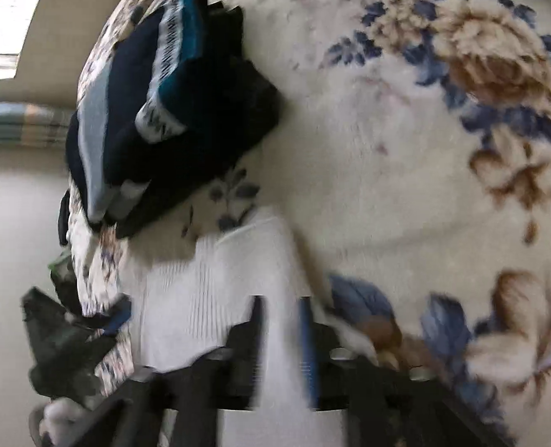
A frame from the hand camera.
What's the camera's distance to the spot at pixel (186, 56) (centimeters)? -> approx. 18.7 centimeters
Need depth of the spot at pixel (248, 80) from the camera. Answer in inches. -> approx. 7.7 inches
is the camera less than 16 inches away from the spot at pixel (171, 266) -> yes
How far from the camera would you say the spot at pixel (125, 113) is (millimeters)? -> approx. 190 millimeters
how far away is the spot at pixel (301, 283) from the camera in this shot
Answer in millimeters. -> approx. 191 millimeters
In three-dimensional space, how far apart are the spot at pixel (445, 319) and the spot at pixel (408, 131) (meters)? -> approx. 0.134 meters
